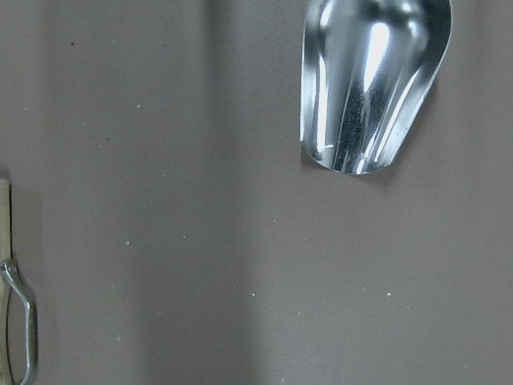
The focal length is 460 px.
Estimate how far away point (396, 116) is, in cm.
32.2
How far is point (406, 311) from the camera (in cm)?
34.5
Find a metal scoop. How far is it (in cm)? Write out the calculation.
Location: (374, 77)
Endpoints: (300, 80), (432, 84)
Size in the image = sqrt((432 - 300)**2 + (84 - 80)**2) = 132 px
Real size ~ 9.2 cm
Distance from the camera = focal length * real size / size in the image = 460 * 9.2 / 132 = 32.1 cm
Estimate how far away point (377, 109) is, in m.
0.32
